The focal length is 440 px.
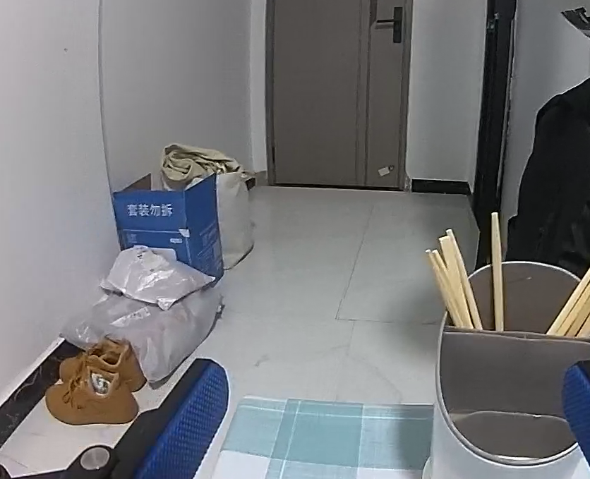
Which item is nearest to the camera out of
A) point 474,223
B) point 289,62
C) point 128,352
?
point 128,352

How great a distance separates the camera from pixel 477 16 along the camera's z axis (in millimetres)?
2033

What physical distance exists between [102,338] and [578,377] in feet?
3.786

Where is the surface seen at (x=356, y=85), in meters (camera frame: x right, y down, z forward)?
(0.321, -0.879, 2.368)

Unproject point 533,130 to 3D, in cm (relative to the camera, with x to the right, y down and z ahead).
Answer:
(63.2, -30.5, 102.9)

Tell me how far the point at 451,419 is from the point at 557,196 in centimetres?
38.3

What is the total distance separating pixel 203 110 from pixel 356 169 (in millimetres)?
1027

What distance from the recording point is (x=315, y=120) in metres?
2.509

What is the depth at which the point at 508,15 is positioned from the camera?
80.8 centimetres

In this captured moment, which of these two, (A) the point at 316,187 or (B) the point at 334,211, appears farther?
(A) the point at 316,187

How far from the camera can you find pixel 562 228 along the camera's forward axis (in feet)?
1.462

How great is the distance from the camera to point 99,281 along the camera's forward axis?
49.72 inches

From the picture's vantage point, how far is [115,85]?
50.45 inches

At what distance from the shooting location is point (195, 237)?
1349mm

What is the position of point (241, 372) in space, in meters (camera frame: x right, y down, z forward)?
(-0.147, 0.335, 1.073)

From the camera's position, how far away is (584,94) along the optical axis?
0.448 meters

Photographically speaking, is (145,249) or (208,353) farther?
(145,249)

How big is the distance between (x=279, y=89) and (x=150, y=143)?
3.855 feet

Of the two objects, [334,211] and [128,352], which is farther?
[334,211]

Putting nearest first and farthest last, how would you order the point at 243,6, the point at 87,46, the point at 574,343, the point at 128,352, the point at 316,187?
the point at 574,343
the point at 128,352
the point at 87,46
the point at 243,6
the point at 316,187

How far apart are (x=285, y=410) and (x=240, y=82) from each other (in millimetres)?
2219

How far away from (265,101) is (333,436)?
2.374m

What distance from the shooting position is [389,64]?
2.272 m
